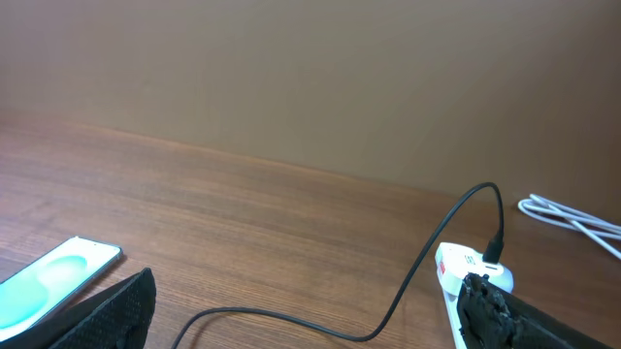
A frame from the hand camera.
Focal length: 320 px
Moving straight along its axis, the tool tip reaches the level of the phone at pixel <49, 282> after 0.155 metres.
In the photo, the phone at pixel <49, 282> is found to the left of the gripper.
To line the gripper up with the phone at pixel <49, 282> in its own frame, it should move 0.249 metres left and 0.149 metres down.
